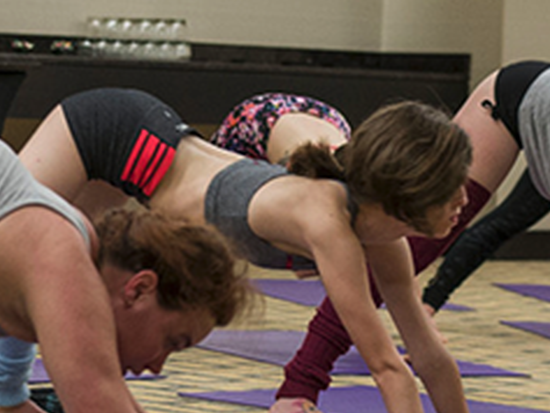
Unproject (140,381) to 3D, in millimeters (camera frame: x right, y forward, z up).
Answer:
(-336, 4660, -437)

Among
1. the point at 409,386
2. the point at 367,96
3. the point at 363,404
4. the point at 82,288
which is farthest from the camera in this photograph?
the point at 367,96

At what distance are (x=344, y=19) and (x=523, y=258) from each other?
162 cm

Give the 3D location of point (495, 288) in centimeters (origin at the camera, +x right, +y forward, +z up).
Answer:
(97, 830, -36)

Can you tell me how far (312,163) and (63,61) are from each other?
4851mm

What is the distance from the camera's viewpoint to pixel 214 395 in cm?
443

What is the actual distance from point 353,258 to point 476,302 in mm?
4491

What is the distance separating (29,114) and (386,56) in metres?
2.35

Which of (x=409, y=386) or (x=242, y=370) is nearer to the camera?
(x=409, y=386)

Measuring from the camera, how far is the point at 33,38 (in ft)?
27.1

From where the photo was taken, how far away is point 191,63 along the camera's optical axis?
8.37 m

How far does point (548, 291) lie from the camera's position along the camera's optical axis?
26.7ft

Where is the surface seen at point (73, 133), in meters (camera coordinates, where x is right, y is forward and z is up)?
(-0.39, 3.64, 0.14)

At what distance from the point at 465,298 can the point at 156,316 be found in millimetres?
5696

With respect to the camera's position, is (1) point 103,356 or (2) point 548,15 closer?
(1) point 103,356

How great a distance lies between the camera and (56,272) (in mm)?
2056

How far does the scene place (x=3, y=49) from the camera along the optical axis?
821cm

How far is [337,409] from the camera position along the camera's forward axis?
425 centimetres

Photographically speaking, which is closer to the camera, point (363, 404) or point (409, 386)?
point (409, 386)

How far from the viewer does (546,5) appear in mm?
9905

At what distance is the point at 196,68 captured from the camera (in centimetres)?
839

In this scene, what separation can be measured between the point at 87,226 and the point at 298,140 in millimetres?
2077

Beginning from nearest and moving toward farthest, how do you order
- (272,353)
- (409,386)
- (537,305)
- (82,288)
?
1. (82,288)
2. (409,386)
3. (272,353)
4. (537,305)
